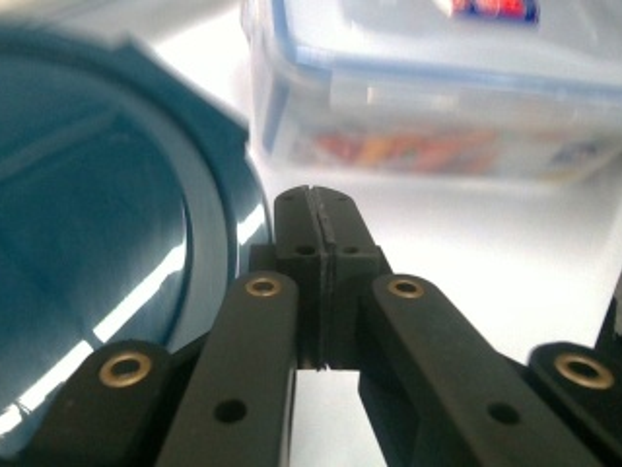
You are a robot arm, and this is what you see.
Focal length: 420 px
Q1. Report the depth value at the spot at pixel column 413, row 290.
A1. 8.2 cm

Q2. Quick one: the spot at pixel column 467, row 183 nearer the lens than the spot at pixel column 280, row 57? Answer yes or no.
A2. no

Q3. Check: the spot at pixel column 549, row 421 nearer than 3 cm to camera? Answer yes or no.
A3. no

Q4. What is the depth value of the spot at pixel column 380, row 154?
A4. 21.5 cm

